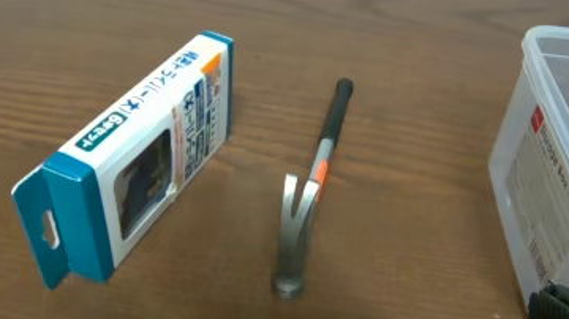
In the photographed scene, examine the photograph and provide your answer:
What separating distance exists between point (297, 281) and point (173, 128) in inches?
4.03

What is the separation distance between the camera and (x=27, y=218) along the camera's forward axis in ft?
0.723

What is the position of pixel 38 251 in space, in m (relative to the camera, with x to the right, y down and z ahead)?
(-0.114, 0.043, 0.236)

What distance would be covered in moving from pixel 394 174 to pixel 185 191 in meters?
0.135

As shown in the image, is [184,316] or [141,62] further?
[141,62]

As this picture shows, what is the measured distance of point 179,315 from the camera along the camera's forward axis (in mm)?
256

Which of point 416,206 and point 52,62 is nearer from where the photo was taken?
point 416,206

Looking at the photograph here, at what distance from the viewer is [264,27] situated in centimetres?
46.6

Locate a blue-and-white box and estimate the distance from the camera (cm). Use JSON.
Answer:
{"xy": [136, 157], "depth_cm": 24.3}

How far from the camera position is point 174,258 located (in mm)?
280

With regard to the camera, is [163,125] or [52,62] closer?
[163,125]

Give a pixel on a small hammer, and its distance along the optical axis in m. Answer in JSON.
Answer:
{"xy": [308, 190], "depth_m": 0.240}

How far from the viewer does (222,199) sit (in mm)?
313

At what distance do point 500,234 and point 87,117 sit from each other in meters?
0.280

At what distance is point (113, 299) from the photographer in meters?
0.259

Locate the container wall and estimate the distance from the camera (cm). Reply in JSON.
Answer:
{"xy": [541, 190], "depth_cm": 25.4}

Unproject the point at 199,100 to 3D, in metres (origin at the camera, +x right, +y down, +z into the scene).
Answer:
(-0.047, -0.033, 0.282)

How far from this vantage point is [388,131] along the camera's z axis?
37.2 centimetres

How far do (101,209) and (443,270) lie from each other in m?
0.184

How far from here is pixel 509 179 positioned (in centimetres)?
30.5
